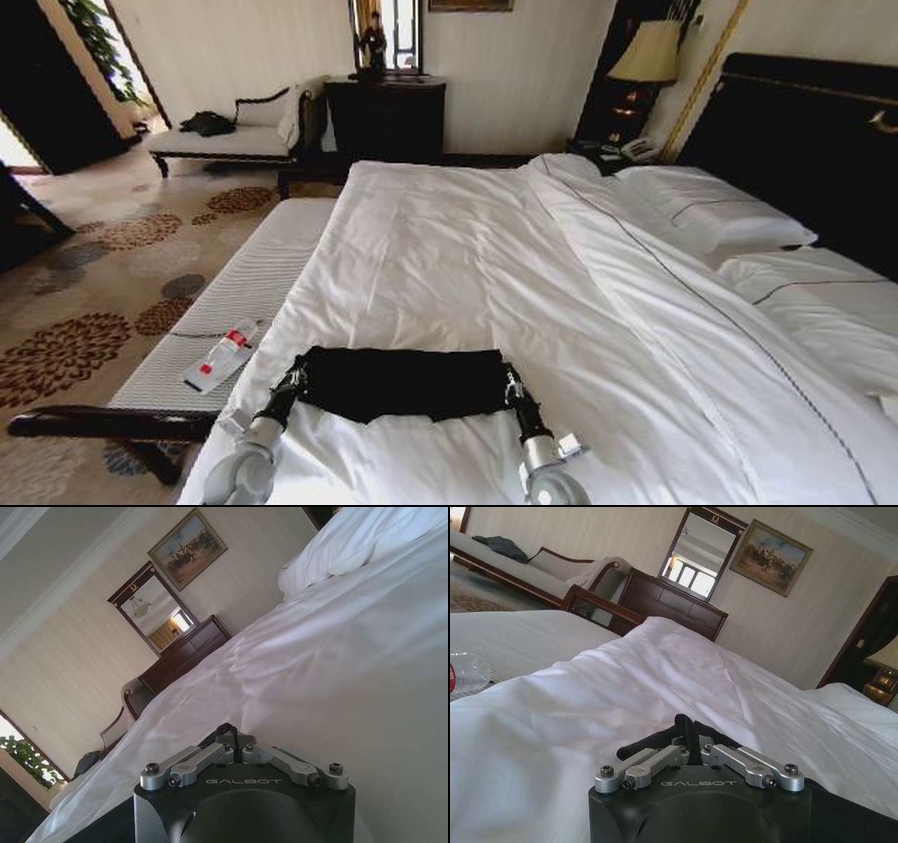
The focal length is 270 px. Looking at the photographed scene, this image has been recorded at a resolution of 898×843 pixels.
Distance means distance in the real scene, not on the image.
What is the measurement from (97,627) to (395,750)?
154.55 inches

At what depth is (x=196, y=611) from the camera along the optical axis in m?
3.49

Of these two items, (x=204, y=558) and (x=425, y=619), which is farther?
(x=204, y=558)

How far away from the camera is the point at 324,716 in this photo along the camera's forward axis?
0.22 metres

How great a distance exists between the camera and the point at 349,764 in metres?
0.16

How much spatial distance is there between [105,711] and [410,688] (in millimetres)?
4086

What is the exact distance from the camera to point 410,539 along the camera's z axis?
1.574ft

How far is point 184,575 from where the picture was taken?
3.40 m

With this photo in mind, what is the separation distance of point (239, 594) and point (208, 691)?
9.864 ft

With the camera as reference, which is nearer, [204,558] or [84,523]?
[84,523]

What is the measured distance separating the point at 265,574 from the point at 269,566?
0.10 metres

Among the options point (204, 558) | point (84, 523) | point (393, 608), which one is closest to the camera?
point (393, 608)

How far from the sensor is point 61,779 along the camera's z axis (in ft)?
14.96

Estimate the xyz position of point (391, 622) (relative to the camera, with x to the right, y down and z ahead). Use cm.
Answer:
(16.0, -5.2, 25.7)

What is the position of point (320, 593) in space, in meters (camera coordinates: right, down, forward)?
(0.226, -0.192, 0.624)

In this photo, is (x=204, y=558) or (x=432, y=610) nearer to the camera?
(x=432, y=610)

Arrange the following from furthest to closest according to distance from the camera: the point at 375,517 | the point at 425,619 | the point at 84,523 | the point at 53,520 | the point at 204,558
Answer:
1. the point at 204,558
2. the point at 84,523
3. the point at 53,520
4. the point at 375,517
5. the point at 425,619

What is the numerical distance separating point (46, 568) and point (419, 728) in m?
3.81

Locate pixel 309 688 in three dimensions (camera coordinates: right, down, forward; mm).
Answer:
(88, 11, 274)

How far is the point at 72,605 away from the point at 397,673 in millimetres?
4056

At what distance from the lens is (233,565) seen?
334.8cm

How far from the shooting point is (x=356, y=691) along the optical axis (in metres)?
0.21

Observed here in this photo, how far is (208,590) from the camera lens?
3426 millimetres
